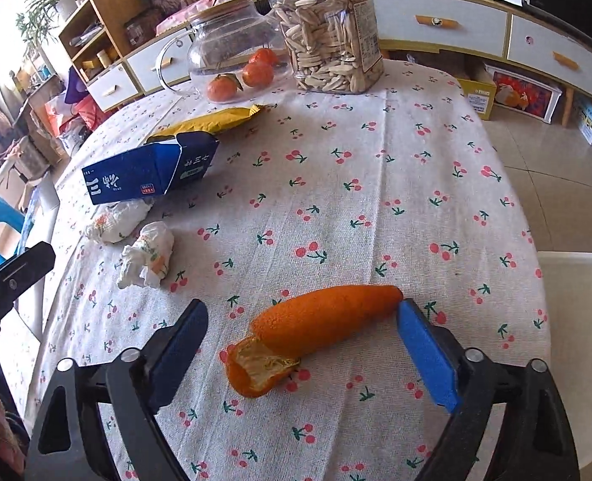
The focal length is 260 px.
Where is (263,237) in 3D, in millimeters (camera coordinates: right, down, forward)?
(-21, -2, 167)

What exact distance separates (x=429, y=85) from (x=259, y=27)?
205mm

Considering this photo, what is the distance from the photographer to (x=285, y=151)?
20.6 cm

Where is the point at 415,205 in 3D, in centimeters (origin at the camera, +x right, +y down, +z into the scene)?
(7.6, -2.2, 15.2)

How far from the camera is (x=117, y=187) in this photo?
0.572 ft

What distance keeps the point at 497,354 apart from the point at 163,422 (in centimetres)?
19.7

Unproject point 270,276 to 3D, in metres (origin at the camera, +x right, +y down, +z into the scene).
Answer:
(-0.015, 0.021, 0.152)

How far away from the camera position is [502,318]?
10.6 centimetres

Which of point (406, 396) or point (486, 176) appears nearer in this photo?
point (406, 396)

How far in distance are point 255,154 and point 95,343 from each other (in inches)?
8.53

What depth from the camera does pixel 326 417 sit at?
10.3cm

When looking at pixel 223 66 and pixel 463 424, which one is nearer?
pixel 463 424

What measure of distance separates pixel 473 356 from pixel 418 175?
0.133 meters

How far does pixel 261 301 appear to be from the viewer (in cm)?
14.4

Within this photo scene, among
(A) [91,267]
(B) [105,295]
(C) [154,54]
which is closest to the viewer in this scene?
(B) [105,295]

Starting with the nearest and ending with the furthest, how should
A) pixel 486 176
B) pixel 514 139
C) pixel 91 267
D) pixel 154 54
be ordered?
1. pixel 486 176
2. pixel 91 267
3. pixel 514 139
4. pixel 154 54

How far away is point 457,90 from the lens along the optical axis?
21.6 centimetres

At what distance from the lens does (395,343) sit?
0.115 m

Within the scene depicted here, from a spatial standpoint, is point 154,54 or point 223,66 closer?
point 223,66

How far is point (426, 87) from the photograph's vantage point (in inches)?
8.63

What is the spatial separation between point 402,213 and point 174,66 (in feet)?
3.453

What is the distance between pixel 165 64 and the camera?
29.20 inches

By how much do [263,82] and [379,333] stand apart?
0.295 meters
